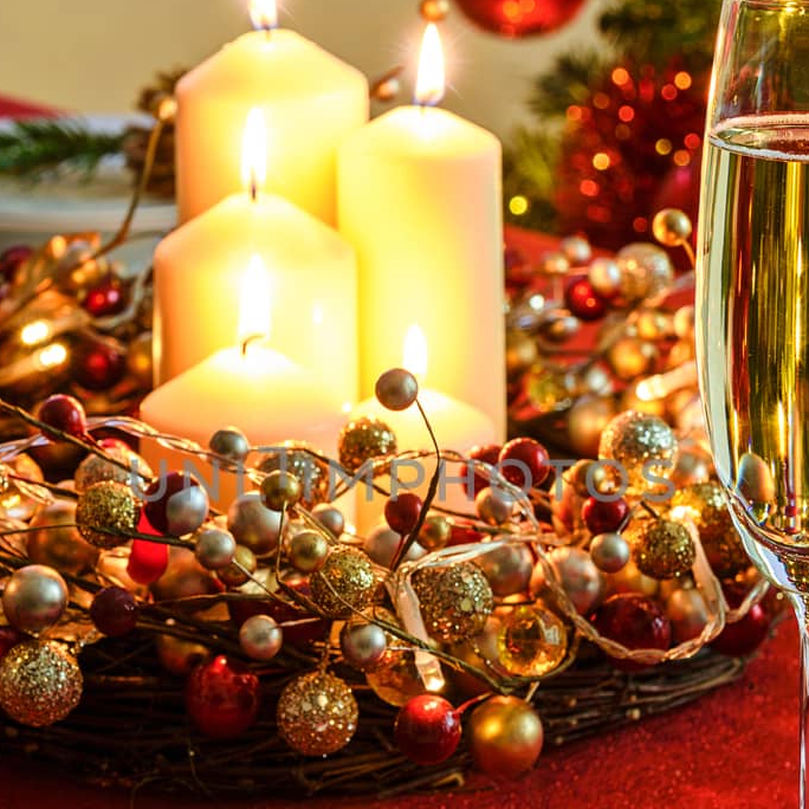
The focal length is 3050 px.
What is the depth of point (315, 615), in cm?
78.5
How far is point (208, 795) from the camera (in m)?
0.809
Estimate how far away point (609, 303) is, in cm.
97.7
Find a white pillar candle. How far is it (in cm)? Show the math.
Pixel: (427, 240)
Edges: (427, 27), (496, 433)
Apparent size = √((496 − 427)² + (433 − 27)²) = 412 px
Actual size ≈ 12.1 cm
Depth = focal length × actual size / apparent size = 3050 × 12.1 / 412 = 89.6 cm
